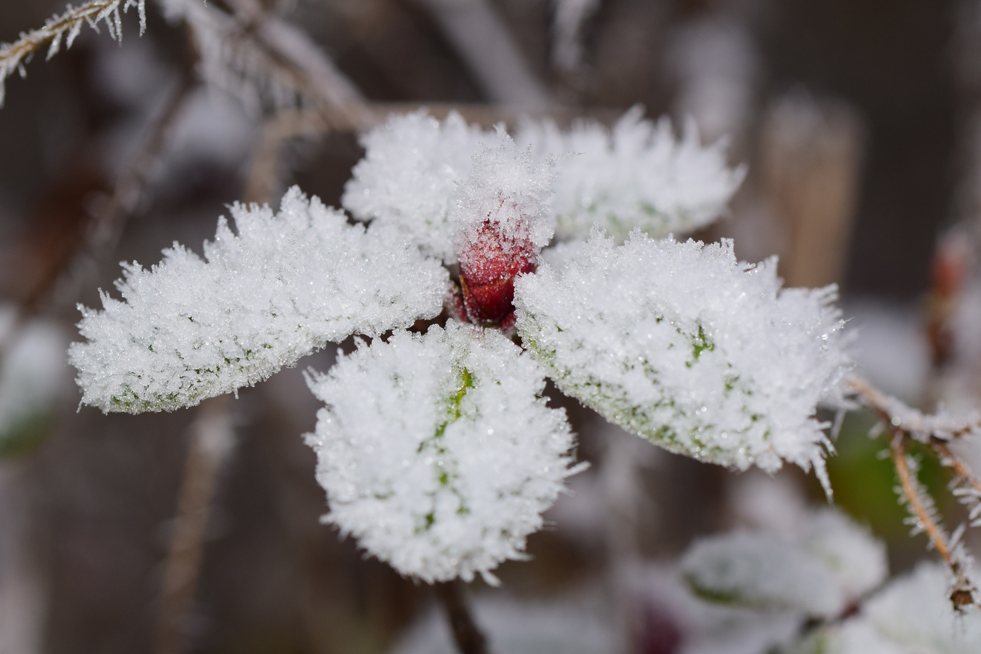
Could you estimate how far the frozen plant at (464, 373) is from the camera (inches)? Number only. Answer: 3.2
